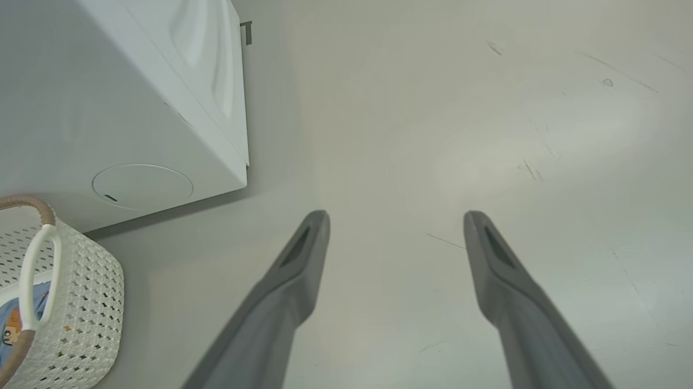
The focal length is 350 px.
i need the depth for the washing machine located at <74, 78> about 31.1 cm
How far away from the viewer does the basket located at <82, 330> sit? about 39.0 cm
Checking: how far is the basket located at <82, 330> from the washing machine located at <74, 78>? about 26.6 cm
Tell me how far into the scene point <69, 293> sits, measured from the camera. about 38.5 cm
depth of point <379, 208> about 48.3 cm
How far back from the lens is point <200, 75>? about 44.0 cm
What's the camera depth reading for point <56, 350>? about 35.5 cm
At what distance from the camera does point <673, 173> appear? about 42.2 cm
